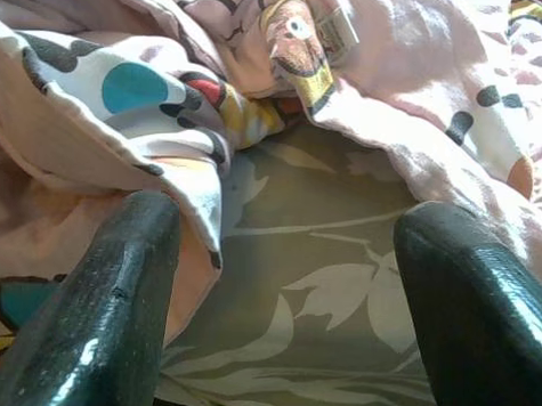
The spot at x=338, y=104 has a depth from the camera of 22.1 cm.
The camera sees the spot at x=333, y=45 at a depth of 23.3 cm.
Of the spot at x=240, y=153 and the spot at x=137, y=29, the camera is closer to the spot at x=137, y=29.
